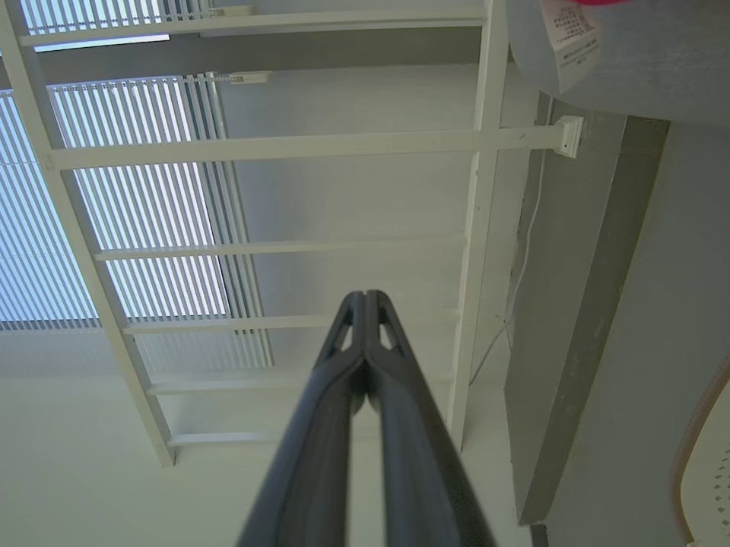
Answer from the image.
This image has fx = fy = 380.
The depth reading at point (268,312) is 43 in.
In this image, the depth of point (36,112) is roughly 25 in.
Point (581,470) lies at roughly 30 in from the camera.
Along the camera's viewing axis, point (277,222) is 39 in out.
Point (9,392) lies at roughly 46 in from the camera.
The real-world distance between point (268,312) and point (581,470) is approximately 34 in.
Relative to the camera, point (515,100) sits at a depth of 31 in.
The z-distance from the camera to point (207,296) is 41 in.
